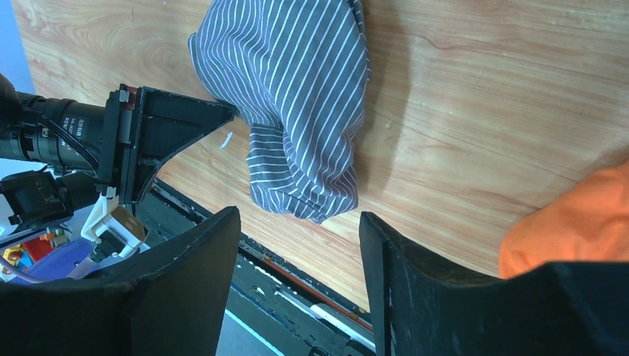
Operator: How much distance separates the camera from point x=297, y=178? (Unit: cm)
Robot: 23 centimetres
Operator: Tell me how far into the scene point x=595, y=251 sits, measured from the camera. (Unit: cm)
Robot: 17 centimetres
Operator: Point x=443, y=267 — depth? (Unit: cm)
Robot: 8 centimetres
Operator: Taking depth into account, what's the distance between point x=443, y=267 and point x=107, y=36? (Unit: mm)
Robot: 509 millimetres
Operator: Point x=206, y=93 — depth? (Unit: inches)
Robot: 14 inches
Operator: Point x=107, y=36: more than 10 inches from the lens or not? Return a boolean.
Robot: True
